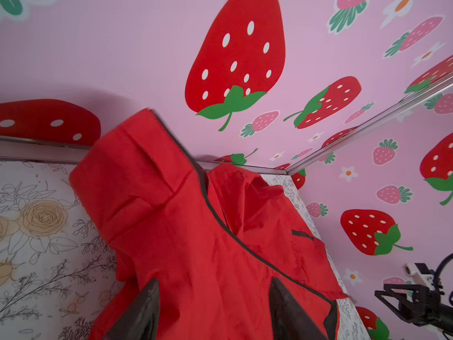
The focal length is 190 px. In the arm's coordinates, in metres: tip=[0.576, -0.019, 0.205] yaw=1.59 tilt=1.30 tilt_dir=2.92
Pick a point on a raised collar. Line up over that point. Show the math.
Raised collar: pixel (140, 165)
Going straight down, the gripper lands at: (104, 324)
Gap right in the picture ≈ -0.041 m (measured parallel to the ground, though from here the point appears right of the landing spot)
Gap up in the picture ≈ 0.105 m
Picture right, in the arm's axes = (cos(yaw), sin(yaw)) = (cos(1.59), sin(1.59)) = (-0.019, 1.000)
Picture up, in the arm's axes = (-sin(yaw), cos(yaw)) = (-1.000, -0.019)
Move = gap right · picture right + gap up · picture up = -0.041 · (-0.019, 1.000) + 0.105 · (-1.000, -0.019) = (-0.104, -0.043) m
New position = tip + move = (0.576, -0.019) + (-0.104, -0.043) = (0.472, -0.062) m
Length of the move = √((-0.104)² + (-0.043)²) = 0.113 m
Already lined up (within 0.02 m)? 0.113 ≥ 0.02, so no
